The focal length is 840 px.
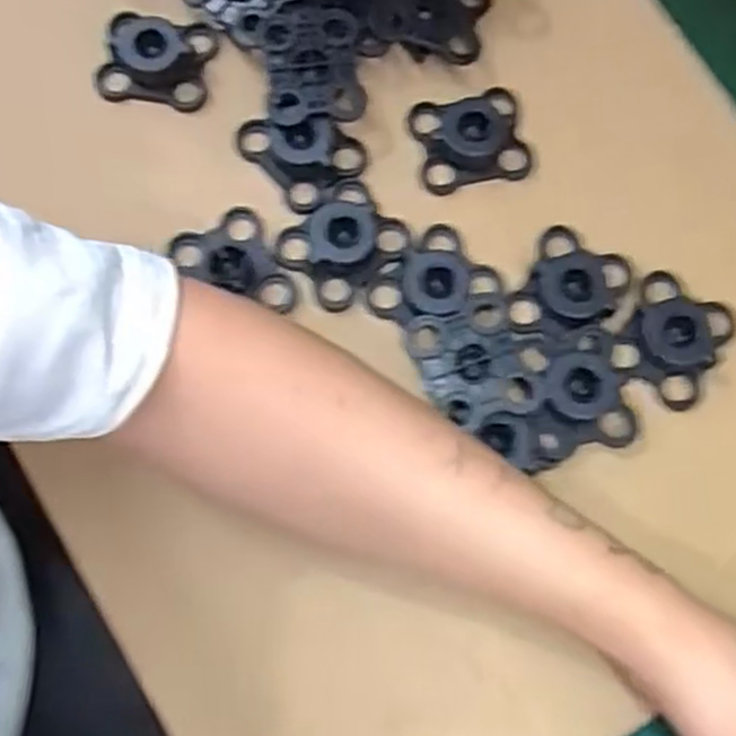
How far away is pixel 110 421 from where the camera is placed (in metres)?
0.296

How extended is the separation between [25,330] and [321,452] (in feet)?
0.372

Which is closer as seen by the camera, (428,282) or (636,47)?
(428,282)

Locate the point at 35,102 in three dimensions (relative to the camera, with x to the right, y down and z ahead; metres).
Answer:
(-0.177, -0.142, 0.439)

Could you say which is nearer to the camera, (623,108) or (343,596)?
(343,596)

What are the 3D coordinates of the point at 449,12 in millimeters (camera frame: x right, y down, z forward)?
(43, -188, 441)

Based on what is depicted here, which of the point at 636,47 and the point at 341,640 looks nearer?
the point at 341,640

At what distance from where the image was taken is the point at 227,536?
0.387 m

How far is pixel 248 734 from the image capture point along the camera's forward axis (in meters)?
0.379

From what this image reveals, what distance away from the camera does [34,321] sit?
25.8 centimetres

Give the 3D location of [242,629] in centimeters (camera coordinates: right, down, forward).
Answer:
(-5.8, 12.0, 38.6)

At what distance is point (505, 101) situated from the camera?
1.448 ft

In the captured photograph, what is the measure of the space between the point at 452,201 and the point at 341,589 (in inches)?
7.93

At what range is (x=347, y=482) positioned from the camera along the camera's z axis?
319mm

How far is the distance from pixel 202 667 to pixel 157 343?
171 mm

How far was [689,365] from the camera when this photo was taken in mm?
403

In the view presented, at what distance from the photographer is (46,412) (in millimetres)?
288

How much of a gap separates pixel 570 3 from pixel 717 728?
37.1cm

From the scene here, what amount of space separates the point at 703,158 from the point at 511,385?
166 mm

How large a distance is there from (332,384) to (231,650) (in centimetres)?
15.1

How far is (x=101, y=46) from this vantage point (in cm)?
43.9
